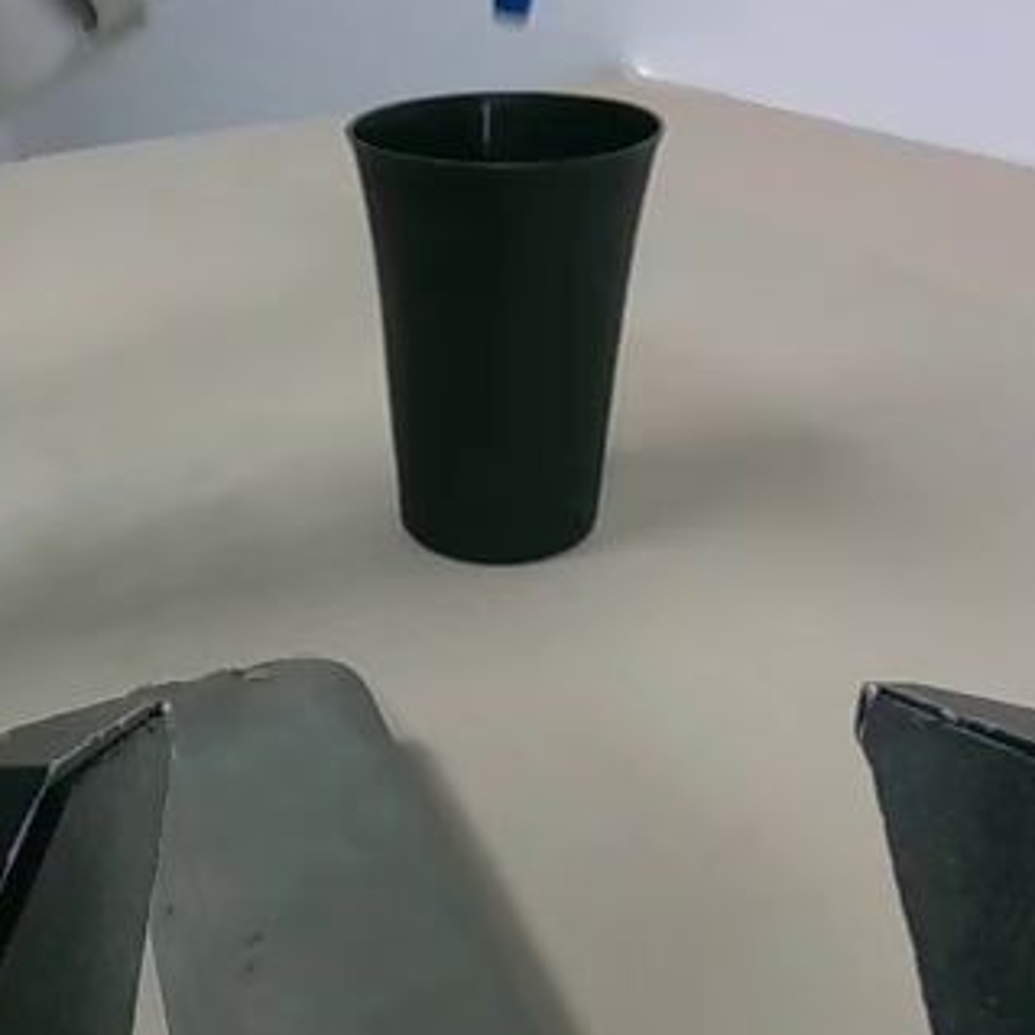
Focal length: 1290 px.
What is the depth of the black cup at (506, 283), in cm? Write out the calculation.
Physical span ≈ 12.6 cm
Edge pixels: (506, 95), (506, 562)
Span in the image = 562 − 95 = 467 px
Depth = focal length × physical span ÷ span in the image = 1290 × 12.6 ÷ 467 = 34.8 cm
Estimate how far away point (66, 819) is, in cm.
7.6
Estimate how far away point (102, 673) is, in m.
0.313
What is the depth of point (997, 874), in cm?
8.2
